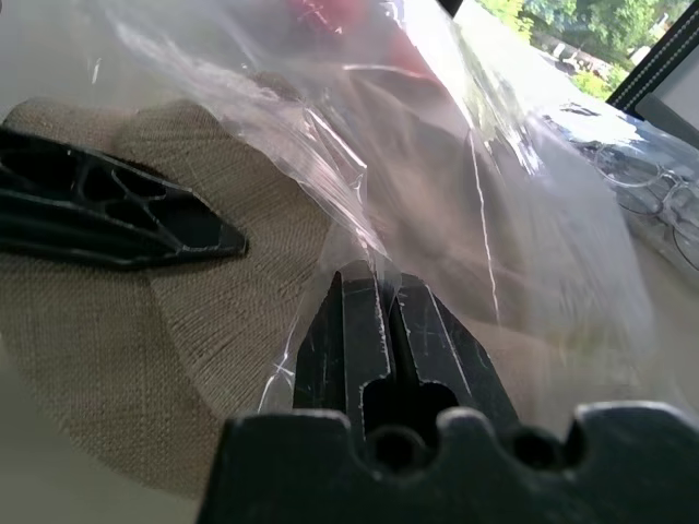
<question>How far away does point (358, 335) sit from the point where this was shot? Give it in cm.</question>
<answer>It's about 7 cm away.</answer>
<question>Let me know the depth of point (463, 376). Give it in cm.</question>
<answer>6 cm, roughly.</answer>
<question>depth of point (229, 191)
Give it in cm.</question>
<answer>It's roughly 13 cm from the lens.</answer>
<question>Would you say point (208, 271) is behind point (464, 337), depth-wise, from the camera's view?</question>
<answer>yes</answer>
